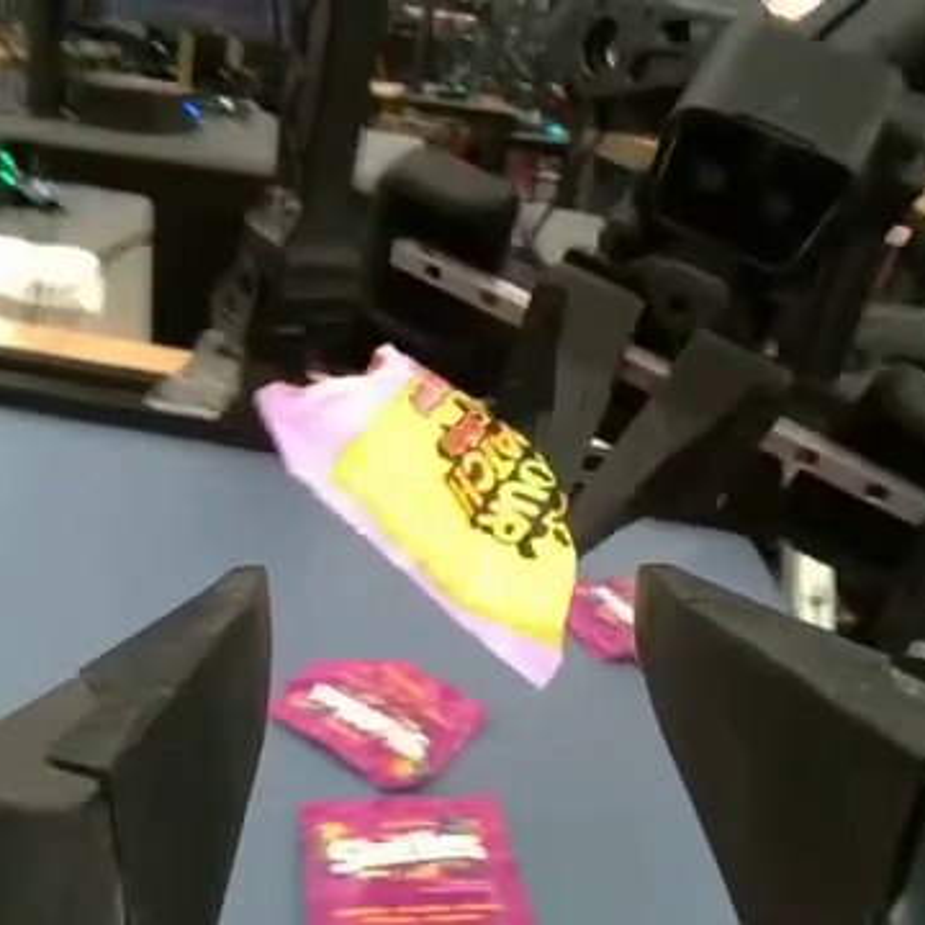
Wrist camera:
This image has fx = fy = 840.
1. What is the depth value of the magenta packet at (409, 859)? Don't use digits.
Thirty-one centimetres
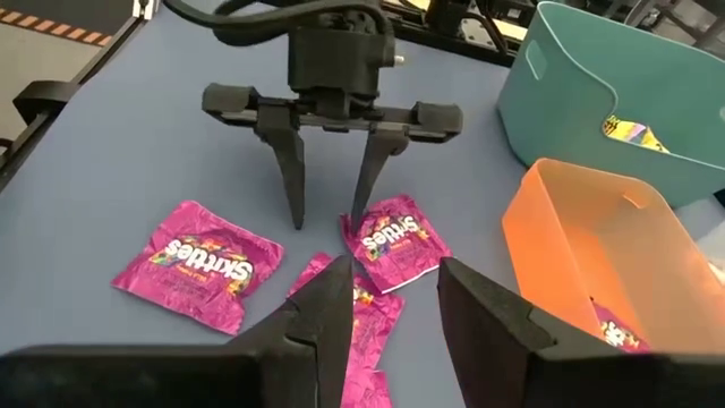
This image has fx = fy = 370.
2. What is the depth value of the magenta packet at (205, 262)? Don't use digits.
Twenty-three centimetres
